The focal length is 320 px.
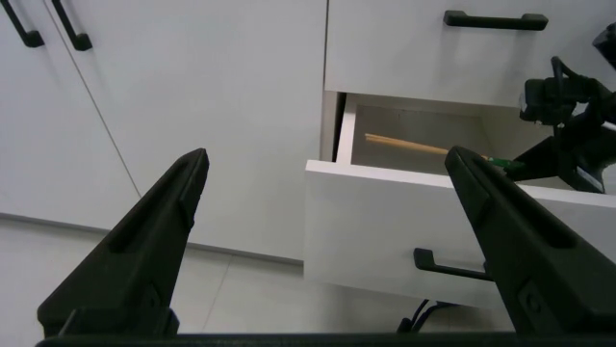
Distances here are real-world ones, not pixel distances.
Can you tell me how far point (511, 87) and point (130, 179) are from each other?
25.55 inches

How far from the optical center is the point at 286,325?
2.186 feet

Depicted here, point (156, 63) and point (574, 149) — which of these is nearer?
point (574, 149)

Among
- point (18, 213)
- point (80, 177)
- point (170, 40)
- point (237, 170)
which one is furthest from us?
point (18, 213)

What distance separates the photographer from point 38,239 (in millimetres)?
853

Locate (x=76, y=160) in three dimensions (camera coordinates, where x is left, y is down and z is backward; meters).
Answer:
(0.444, -0.034, -0.604)

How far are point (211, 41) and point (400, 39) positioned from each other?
0.782ft

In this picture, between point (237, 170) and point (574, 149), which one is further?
point (237, 170)

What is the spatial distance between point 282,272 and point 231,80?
18.80 inches

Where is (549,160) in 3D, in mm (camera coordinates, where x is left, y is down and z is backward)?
(-265, -19, -343)

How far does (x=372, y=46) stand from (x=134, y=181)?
506 mm

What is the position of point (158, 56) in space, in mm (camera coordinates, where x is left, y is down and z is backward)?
(206, -168, -434)

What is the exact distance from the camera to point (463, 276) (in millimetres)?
361

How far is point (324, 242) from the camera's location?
39.1 cm

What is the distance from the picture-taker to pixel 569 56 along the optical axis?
35.7cm

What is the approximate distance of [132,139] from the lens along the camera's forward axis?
544 millimetres

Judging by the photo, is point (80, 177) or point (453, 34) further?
point (80, 177)

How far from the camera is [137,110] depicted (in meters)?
0.501

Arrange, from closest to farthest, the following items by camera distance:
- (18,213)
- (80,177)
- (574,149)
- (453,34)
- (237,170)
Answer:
(574,149), (453,34), (237,170), (80,177), (18,213)

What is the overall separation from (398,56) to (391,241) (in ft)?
0.734

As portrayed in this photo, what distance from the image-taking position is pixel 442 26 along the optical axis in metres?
0.356

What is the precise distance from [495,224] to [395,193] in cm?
22.7

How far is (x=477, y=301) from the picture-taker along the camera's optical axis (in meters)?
0.415
